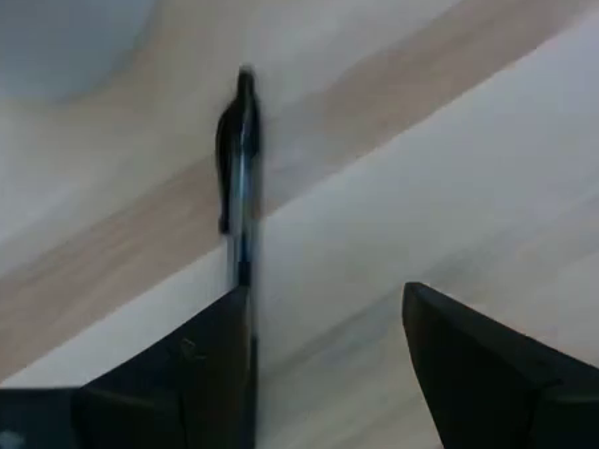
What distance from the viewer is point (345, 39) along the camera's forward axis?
0.503ft

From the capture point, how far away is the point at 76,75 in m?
0.14

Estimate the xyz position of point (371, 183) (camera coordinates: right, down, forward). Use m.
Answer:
(0.025, -0.014, 0.151)

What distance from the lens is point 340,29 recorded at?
0.15 meters

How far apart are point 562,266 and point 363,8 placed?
11.3cm

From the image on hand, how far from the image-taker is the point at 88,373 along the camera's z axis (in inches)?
6.01

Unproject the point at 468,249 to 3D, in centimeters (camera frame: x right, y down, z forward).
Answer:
(5.8, 0.8, 14.8)

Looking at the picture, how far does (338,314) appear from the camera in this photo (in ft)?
0.49

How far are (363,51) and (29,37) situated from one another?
105mm

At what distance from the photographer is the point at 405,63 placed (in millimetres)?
152

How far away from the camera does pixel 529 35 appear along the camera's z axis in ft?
0.49

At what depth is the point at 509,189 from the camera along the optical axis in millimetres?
149

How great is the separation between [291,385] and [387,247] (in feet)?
0.19

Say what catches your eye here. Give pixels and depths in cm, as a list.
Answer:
- black pen [239, 158]: 15.1 cm

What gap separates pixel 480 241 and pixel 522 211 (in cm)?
1.7
